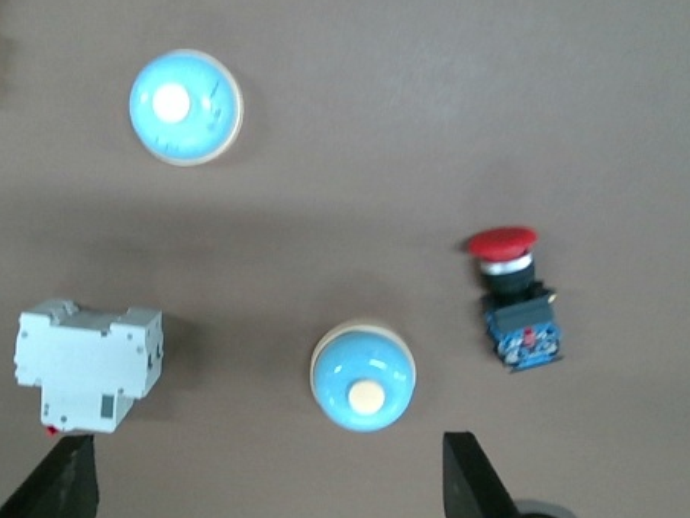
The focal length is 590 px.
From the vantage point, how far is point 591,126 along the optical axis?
0.35m

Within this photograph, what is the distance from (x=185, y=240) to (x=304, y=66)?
12.6 cm

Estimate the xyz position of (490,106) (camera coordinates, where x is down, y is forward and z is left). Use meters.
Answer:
(-0.089, 0.345, -0.085)

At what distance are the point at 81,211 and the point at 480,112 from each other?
246mm

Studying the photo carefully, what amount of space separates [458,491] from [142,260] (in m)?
0.27

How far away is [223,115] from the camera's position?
0.31 metres

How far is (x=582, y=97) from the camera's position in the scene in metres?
0.35

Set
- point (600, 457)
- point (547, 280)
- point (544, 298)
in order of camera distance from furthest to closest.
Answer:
point (600, 457)
point (547, 280)
point (544, 298)

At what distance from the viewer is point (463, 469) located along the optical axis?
0.13 meters

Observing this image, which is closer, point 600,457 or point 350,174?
point 350,174

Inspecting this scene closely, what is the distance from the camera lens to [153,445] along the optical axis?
0.38 m

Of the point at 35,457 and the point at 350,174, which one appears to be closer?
the point at 350,174

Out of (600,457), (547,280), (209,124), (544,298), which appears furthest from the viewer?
(600,457)

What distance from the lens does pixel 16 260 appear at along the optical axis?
354 millimetres

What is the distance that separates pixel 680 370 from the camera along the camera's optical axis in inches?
14.98

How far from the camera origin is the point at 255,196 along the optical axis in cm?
35.2

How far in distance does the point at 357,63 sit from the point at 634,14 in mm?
159

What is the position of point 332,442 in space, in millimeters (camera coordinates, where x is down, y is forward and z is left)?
(117, 384, 9)

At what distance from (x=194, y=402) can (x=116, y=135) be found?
0.17m

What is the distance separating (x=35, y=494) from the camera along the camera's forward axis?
117mm

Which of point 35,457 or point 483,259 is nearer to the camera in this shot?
point 483,259

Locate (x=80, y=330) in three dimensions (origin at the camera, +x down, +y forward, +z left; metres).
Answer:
(0.041, 0.328, 0.150)

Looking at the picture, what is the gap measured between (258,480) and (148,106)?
0.802 feet
